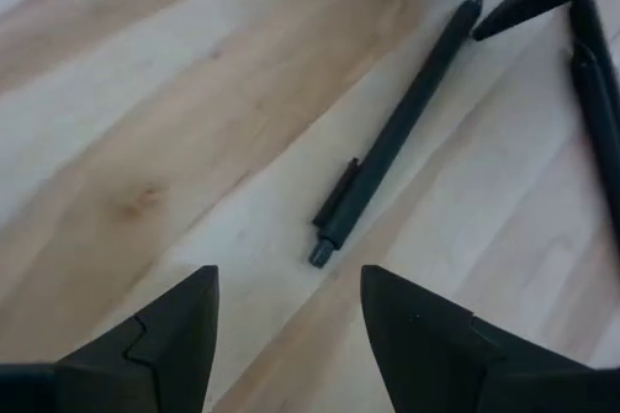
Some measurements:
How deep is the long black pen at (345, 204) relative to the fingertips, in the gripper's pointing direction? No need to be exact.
roughly 4 centimeters
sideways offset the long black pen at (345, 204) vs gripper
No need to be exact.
right 2 centimeters
